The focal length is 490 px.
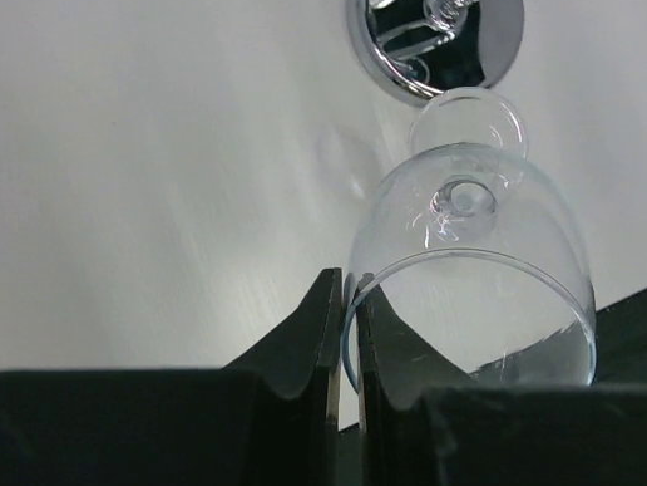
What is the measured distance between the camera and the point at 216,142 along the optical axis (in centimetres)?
36.1

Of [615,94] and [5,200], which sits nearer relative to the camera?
[5,200]

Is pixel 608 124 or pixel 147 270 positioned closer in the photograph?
pixel 147 270

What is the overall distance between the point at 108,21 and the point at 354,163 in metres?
0.201

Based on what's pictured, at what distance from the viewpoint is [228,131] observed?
36.2 cm

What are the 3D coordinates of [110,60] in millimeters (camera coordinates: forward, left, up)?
(340, 148, 127)

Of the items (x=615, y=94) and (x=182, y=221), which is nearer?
(x=182, y=221)

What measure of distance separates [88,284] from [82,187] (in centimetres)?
6.8

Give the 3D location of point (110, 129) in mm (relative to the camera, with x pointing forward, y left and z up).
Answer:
(345, 149, 79)

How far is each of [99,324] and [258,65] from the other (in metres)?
0.220

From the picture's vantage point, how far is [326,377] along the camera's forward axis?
7.8cm

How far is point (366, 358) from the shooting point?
0.087 m

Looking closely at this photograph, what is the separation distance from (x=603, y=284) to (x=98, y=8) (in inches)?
18.69

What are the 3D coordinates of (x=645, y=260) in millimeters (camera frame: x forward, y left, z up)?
(452, -308, -17)

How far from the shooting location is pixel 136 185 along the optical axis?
352 mm

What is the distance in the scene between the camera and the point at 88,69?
13.31 inches

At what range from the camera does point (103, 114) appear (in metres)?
0.343

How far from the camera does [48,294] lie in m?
0.348

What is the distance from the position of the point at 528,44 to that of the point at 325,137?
0.199 m

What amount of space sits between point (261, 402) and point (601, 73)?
49.3 centimetres

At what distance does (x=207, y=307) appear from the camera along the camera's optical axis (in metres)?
0.371
